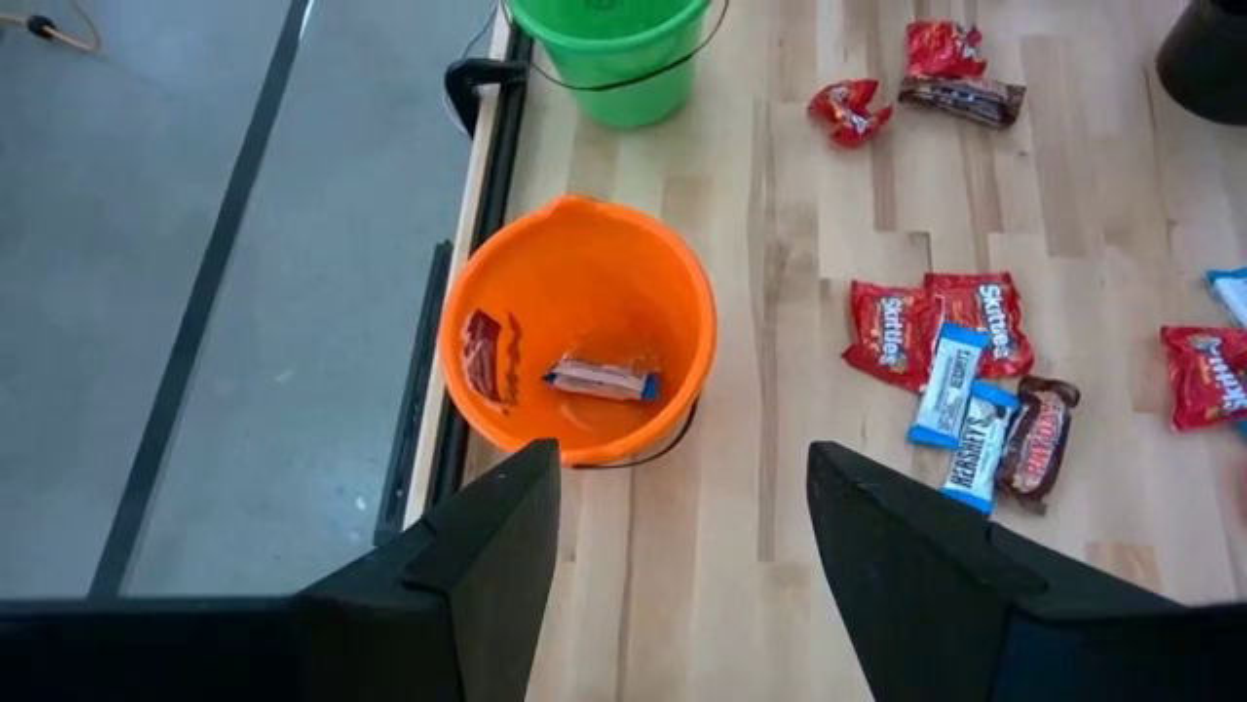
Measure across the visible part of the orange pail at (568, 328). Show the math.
Actual span: about 17.0 cm
Endpoints: (447, 300), (712, 363)
Span in the image = sqrt((712 - 447)^2 + (363 - 300)^2) = 272 px
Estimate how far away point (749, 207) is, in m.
0.54
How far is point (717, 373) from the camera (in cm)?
49.8
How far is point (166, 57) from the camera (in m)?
1.90
